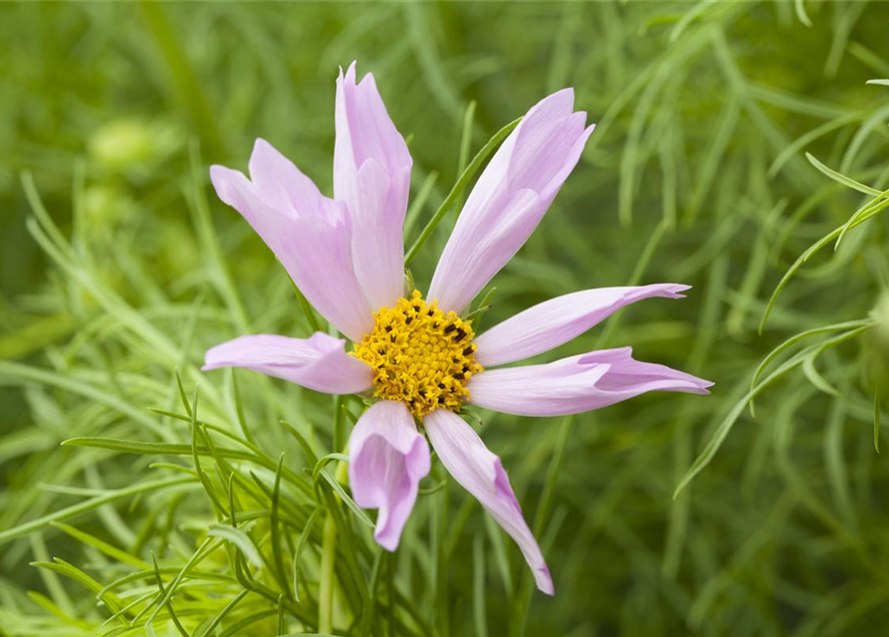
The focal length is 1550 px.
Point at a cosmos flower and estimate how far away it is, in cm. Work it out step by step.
Position in the image: (431, 325)
Edge pixels: (339, 75), (551, 592)
Span in pixels = sqrt((551 - 339)^2 + (592 - 75)^2) = 559 px
Actual span ≈ 7.0 cm
Depth = focal length * actual span / span in pixels = 1550 * 7.0 / 559 = 19.4 cm
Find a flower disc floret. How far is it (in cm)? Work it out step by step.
Position in the image: (419, 355)
Edge pixels: (373, 315), (468, 399)
Span in pixels = sqrt((468 - 373)^2 + (399 - 315)^2) = 127 px
Actual span ≈ 1.6 cm
Depth = focal length * actual span / span in pixels = 1550 * 1.6 / 127 = 19.5 cm
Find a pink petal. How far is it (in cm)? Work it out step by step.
Position in the image: (371, 185)
Edge pixels: (353, 62), (387, 305)
Span in pixels = sqrt((387 - 353)^2 + (305 - 62)^2) = 245 px
Actual span ≈ 3.1 cm
Depth = focal length * actual span / span in pixels = 1550 * 3.1 / 245 = 19.6 cm
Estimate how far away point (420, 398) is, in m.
0.20
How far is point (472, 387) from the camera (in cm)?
20.2
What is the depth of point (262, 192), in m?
0.19
